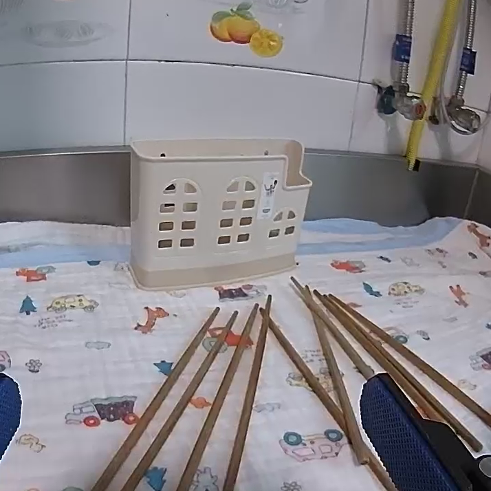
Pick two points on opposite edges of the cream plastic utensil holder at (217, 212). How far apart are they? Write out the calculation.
Actual size ≈ 15.4 cm
Edges: (221, 139), (221, 281)
Apparent size = 281 - 139 = 142 px
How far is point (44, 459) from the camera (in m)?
0.25
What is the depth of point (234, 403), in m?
0.31
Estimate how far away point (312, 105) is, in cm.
54.9
